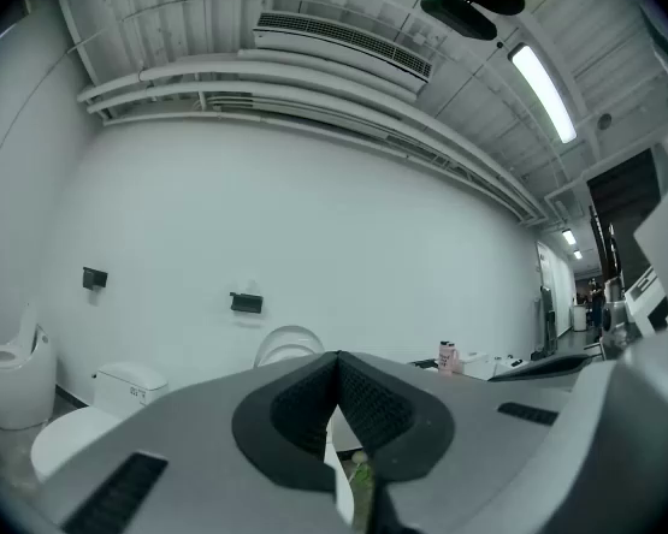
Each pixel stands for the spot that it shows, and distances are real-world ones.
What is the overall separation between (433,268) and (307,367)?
5.217 ft

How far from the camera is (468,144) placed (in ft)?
4.16

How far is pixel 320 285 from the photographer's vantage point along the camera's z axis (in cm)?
113.1

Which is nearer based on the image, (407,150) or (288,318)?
(288,318)

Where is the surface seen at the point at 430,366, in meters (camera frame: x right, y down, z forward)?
(0.676, 0.701, 1.094)

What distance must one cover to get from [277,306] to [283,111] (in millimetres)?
1604

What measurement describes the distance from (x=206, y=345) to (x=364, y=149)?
6.488ft

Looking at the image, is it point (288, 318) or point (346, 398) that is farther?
point (288, 318)

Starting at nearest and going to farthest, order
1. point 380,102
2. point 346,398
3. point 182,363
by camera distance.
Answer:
1. point 346,398
2. point 182,363
3. point 380,102

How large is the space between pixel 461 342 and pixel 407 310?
69.5 cm

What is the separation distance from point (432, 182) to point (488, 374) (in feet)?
6.27

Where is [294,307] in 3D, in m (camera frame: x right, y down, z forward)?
(-0.238, 0.242, 1.058)

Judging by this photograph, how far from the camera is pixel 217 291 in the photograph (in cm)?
95.5

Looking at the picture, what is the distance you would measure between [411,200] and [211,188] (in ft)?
5.36

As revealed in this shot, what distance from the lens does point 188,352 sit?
2.716 ft

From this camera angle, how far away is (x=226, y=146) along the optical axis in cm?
116.7

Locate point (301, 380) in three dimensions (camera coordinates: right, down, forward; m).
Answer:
(-0.016, 0.055, 0.079)

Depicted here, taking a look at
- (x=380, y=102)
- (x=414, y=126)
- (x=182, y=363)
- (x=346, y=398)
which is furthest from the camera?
(x=414, y=126)

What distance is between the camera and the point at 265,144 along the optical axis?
1258 millimetres

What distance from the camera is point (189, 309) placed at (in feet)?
2.91

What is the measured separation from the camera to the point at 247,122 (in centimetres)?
126.8

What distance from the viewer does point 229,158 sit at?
1151 millimetres
